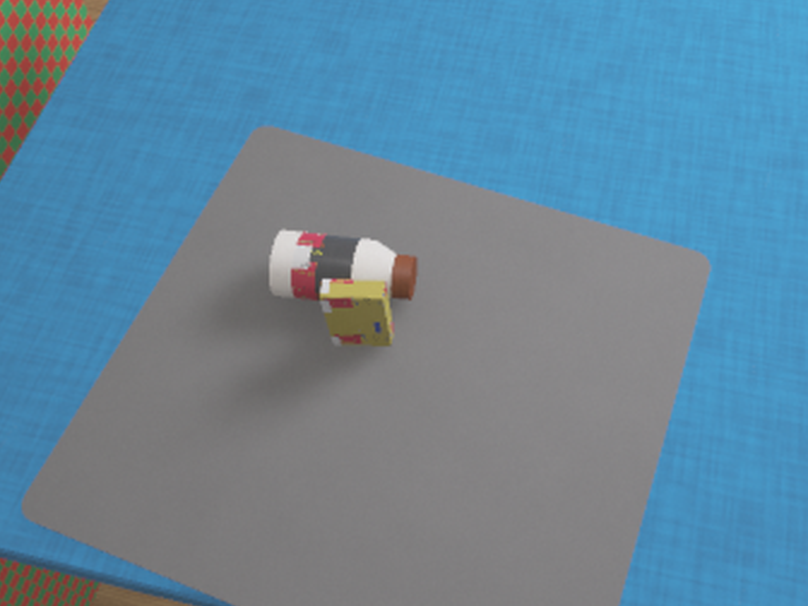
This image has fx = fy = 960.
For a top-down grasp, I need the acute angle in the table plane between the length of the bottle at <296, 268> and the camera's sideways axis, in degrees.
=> 10
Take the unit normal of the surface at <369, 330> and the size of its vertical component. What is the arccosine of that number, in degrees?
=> 90
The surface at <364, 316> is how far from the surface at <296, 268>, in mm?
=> 60
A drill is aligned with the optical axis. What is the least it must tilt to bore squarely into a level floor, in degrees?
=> 29
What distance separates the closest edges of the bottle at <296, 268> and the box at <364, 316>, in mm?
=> 7
